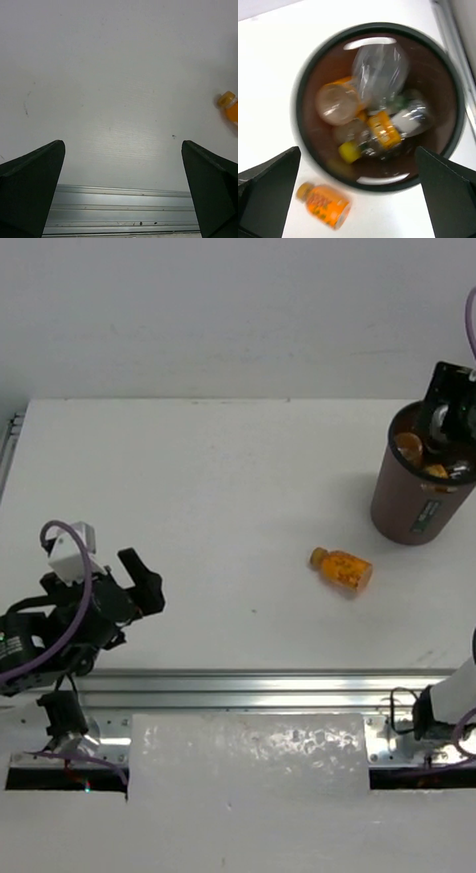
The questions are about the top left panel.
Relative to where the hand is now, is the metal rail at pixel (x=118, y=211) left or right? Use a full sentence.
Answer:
Horizontally, the metal rail at pixel (x=118, y=211) is offset from the gripper to the left.
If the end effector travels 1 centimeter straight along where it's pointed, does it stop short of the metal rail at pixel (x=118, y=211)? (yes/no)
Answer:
yes
